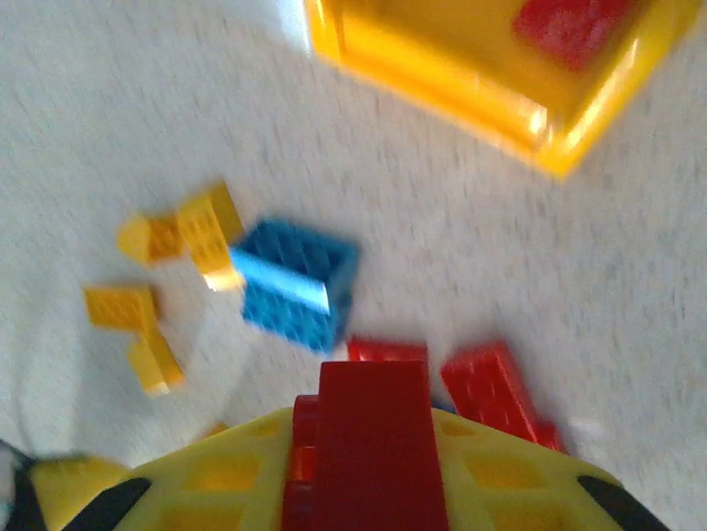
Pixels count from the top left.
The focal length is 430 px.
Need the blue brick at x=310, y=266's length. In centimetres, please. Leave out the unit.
6.6
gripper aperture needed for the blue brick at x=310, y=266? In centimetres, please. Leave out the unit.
4.0
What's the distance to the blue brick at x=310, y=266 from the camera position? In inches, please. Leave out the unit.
8.9
